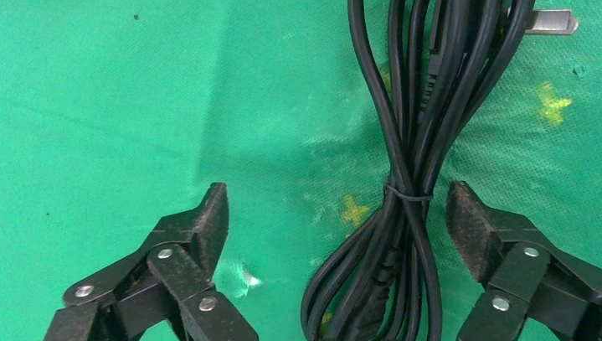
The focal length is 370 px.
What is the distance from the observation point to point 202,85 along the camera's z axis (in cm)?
17.1

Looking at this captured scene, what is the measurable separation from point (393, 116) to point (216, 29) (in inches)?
3.53

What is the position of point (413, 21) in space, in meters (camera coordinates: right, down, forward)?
(0.043, -0.057, 0.137)

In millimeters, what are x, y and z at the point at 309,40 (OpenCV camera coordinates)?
(4, -56, 159)

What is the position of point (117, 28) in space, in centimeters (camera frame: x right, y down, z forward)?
(-8.9, -6.9, 18.1)

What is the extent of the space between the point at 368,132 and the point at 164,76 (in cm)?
10.1

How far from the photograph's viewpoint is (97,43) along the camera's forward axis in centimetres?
18.6

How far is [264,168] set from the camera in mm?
175

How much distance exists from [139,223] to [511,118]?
18.8 centimetres

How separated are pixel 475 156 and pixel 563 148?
1.35 inches

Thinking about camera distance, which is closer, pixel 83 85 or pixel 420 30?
pixel 420 30

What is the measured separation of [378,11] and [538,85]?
7.3 cm

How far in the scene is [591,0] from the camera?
0.445 ft

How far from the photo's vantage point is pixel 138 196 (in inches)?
7.64

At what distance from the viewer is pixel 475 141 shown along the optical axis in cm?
15.7

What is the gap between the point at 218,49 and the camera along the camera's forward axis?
16.6 cm

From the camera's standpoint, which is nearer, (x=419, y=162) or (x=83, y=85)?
(x=419, y=162)

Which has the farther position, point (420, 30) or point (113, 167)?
point (113, 167)

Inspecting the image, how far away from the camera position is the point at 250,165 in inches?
6.96

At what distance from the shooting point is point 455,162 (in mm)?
161
